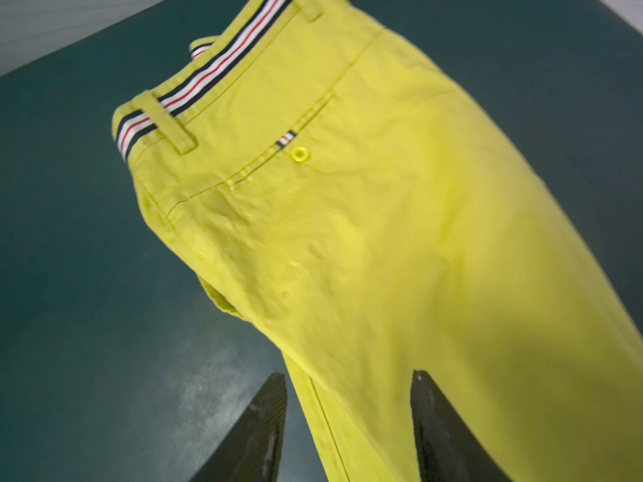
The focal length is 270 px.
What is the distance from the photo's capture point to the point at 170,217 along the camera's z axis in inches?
8.00

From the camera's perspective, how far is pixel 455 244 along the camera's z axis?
18.9cm

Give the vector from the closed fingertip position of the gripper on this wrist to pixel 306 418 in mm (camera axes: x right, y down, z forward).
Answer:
(-18, 69, 101)

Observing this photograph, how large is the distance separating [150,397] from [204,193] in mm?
151

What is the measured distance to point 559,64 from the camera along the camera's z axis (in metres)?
0.26

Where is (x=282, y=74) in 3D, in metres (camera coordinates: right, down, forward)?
(-0.033, -0.137, 0.240)

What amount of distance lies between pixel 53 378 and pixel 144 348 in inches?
2.92

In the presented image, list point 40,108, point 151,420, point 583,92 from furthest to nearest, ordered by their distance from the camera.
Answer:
point 40,108 > point 583,92 > point 151,420

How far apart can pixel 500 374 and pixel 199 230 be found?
0.22m

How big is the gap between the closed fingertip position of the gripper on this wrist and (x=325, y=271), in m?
0.10

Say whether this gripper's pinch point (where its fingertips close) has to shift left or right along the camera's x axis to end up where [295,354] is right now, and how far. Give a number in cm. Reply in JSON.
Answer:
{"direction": "left", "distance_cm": 2.3}

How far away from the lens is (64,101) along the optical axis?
0.33 metres

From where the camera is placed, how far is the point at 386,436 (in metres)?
0.16

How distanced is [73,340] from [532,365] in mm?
347

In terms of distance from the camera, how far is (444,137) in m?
0.20

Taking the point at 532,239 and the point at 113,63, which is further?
the point at 113,63

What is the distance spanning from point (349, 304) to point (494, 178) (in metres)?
0.14

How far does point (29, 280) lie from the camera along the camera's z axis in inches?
10.33

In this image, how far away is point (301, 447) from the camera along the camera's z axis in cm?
19.2

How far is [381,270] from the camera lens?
0.19 m

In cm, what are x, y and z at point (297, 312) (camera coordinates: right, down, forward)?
(-1.5, 4.5, 18.4)

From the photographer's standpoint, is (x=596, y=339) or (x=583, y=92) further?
(x=583, y=92)

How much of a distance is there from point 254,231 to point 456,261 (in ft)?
0.49

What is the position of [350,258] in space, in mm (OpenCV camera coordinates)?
(22, 12, 194)

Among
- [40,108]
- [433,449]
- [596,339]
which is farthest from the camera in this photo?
[40,108]

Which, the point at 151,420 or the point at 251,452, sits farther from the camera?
the point at 151,420

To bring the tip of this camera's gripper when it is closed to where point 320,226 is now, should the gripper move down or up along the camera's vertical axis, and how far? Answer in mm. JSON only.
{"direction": "up", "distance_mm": 59}
